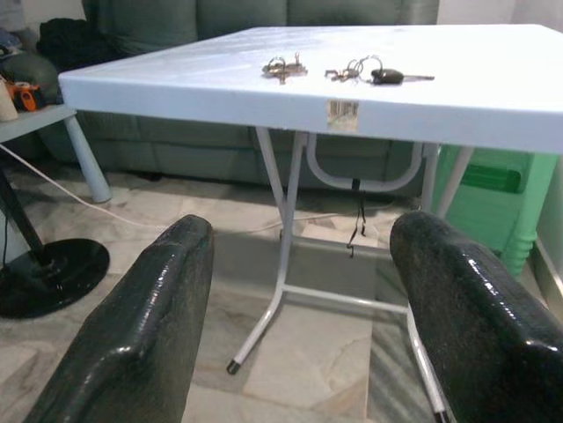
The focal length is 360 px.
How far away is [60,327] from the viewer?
3.522ft

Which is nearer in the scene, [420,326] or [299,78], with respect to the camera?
[420,326]

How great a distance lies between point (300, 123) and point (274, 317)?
0.801m

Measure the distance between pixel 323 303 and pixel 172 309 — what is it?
43.52 inches

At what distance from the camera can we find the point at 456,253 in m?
0.073

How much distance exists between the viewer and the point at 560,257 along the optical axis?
1.034 metres

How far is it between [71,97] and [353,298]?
2.628 ft

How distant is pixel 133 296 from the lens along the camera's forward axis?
0.208 feet

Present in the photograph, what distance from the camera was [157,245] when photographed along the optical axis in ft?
0.257

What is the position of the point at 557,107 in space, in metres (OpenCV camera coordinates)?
(0.251, -0.090, 0.322)

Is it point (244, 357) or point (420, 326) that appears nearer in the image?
point (420, 326)

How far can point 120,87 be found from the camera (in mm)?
455

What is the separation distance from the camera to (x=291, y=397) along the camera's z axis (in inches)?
34.43

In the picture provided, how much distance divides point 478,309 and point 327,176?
0.863 metres

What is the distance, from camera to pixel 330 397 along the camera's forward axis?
0.872 metres

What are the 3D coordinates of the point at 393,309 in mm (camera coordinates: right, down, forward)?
(298, 268, 932)

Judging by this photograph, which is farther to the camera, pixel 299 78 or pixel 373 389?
pixel 373 389
